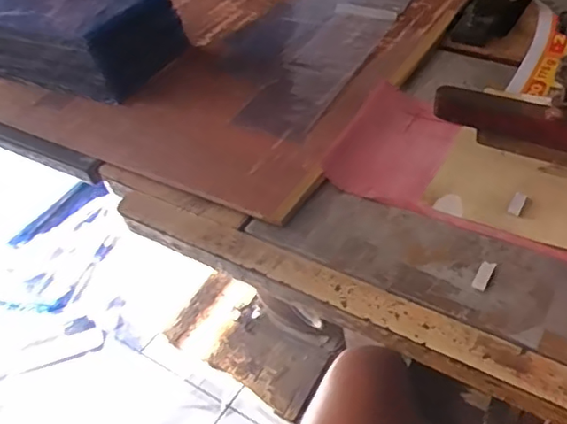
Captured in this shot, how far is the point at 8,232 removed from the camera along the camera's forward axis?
2446mm

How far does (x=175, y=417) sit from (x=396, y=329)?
123.2cm

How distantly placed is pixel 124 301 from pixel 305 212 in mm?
1277

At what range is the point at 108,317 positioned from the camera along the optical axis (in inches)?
69.76

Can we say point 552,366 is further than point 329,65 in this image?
No

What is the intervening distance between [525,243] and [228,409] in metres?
1.122

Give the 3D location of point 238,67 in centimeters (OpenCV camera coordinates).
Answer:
(-6.4, -21.8, 86.1)

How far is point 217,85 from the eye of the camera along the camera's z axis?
84.2 cm

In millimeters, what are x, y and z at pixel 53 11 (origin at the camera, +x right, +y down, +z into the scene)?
(-312, -280, 830)

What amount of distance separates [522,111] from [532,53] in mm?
242

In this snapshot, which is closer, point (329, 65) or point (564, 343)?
point (564, 343)

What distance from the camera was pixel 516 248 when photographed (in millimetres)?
526

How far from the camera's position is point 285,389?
4.903 feet

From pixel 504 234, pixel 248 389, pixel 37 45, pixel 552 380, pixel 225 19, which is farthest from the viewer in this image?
pixel 248 389

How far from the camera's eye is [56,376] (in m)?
1.795

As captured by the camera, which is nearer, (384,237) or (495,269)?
(495,269)

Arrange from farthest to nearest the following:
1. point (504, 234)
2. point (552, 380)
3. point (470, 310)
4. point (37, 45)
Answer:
point (37, 45) → point (504, 234) → point (470, 310) → point (552, 380)

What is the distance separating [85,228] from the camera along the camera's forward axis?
193.1 cm

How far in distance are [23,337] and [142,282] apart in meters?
0.382

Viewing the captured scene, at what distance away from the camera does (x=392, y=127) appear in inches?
25.84

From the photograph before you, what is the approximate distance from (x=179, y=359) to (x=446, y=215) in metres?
1.186

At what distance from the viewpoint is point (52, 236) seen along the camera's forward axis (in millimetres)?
1949

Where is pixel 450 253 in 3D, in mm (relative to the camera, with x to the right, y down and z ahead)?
(161, 40, 531)
